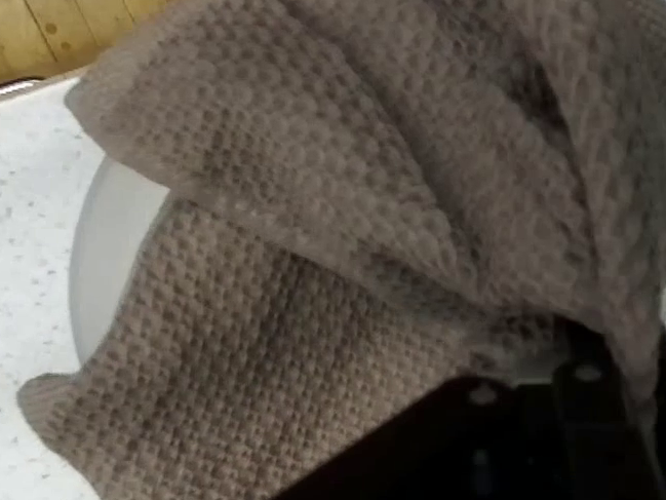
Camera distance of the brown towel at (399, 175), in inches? Close to 6.5 inches.
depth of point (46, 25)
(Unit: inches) Its depth is about 41.2 inches.
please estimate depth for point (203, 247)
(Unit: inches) Estimated at 7.7 inches.
